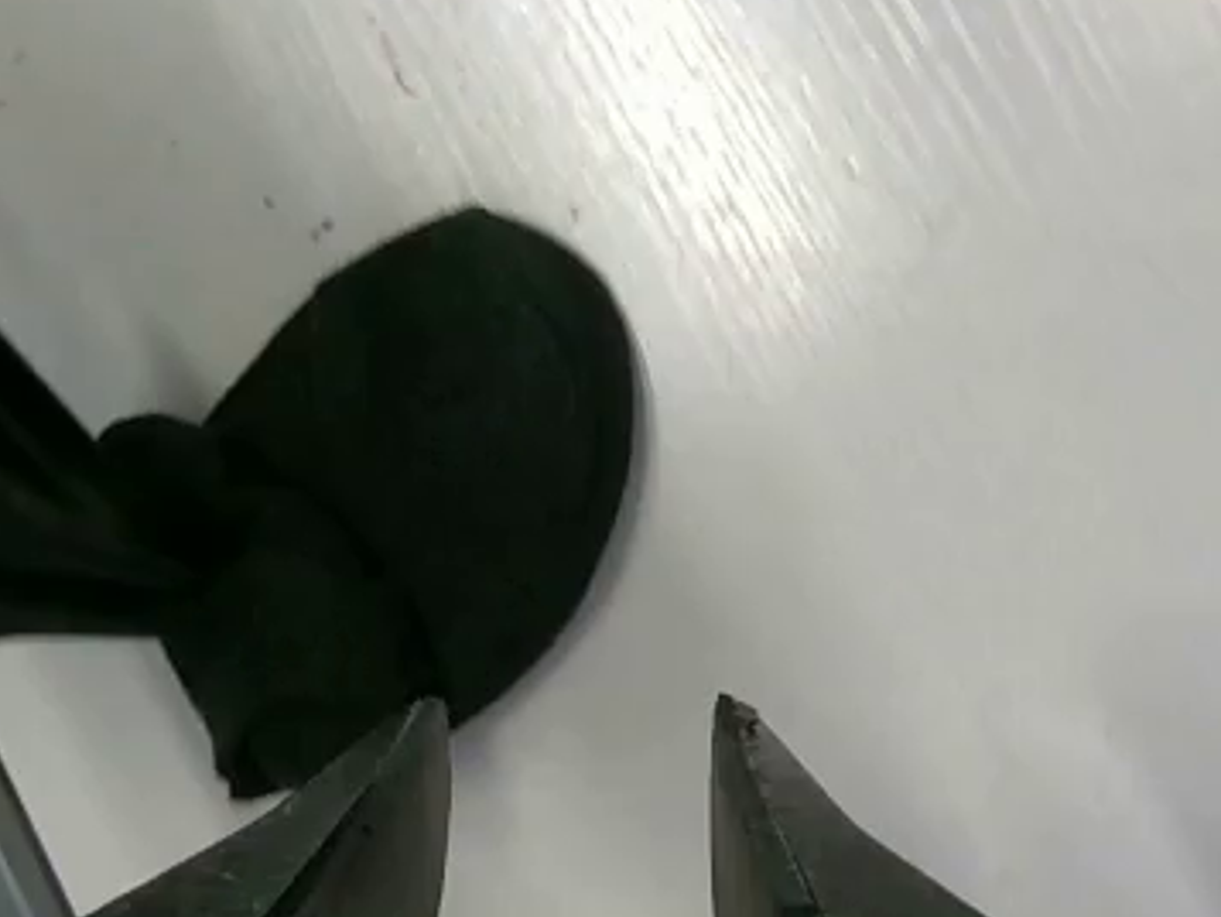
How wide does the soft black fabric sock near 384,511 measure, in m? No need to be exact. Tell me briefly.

For the soft black fabric sock near 384,511, the width is 0.10 metres.

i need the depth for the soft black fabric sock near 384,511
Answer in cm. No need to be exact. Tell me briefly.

The camera sees the soft black fabric sock near 384,511 at a depth of 28 centimetres.

